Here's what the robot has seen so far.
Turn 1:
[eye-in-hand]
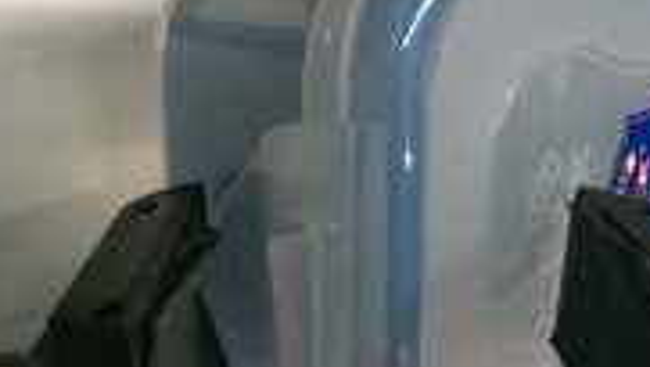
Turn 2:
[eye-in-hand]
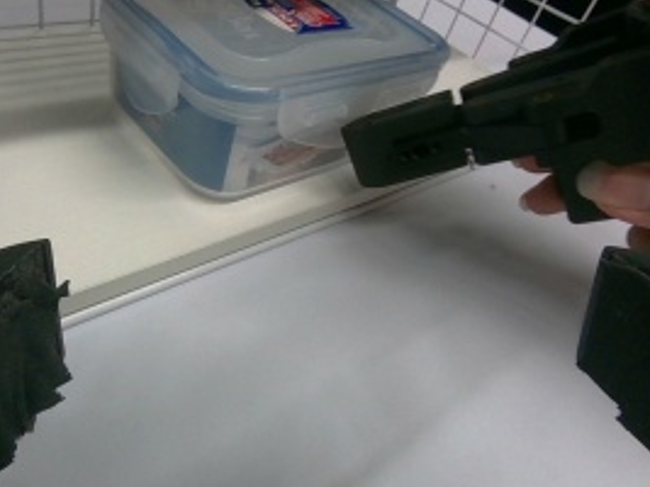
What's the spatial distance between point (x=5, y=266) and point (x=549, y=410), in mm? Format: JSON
{"answer_mm": 177}
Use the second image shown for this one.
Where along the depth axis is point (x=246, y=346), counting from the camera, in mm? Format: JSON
{"answer_mm": 168}
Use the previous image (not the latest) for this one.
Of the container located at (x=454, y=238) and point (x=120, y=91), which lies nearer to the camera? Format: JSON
{"answer": "container located at (x=454, y=238)"}
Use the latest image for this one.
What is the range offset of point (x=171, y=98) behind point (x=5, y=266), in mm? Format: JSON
{"answer_mm": 99}
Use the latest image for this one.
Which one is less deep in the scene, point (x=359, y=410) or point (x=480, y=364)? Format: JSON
{"answer": "point (x=359, y=410)"}
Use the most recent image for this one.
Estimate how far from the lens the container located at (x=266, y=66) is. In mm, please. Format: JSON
{"answer_mm": 169}
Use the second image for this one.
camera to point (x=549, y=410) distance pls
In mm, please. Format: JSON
{"answer_mm": 189}
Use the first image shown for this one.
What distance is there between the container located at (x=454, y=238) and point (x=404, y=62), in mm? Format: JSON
{"answer_mm": 23}
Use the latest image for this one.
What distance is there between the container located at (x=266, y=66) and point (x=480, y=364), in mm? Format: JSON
{"answer_mm": 127}
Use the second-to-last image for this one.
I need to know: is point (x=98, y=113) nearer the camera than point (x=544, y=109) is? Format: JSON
{"answer": false}
